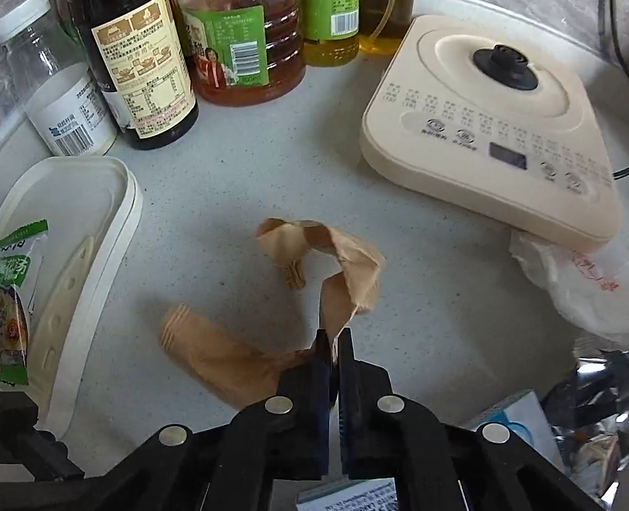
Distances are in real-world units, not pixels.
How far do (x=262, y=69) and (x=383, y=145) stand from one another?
0.102m

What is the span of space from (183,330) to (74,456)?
0.318 feet

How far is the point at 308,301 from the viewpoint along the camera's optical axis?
6.18 inches

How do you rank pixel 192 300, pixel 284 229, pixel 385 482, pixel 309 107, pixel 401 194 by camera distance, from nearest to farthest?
pixel 385 482 < pixel 284 229 < pixel 192 300 < pixel 401 194 < pixel 309 107

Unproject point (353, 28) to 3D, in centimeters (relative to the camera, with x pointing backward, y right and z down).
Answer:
(-22.2, 2.9, -17.8)

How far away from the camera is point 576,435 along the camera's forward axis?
0.094m

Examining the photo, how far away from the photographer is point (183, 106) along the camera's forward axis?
7.78 inches

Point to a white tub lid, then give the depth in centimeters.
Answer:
[71, 254], 15.3 centimeters

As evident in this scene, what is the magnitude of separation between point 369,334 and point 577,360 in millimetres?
93

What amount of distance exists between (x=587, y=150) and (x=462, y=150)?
0.350ft

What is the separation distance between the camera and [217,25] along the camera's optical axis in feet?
0.539

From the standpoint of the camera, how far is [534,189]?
15.1 centimetres

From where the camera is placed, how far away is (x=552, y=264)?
0.463 ft

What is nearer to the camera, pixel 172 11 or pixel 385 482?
pixel 385 482

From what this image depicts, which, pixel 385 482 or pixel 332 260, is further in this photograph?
pixel 332 260

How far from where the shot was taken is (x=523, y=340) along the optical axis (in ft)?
0.466

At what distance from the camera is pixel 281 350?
0.146m

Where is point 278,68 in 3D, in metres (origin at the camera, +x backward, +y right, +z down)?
(-0.206, -0.026, -0.127)
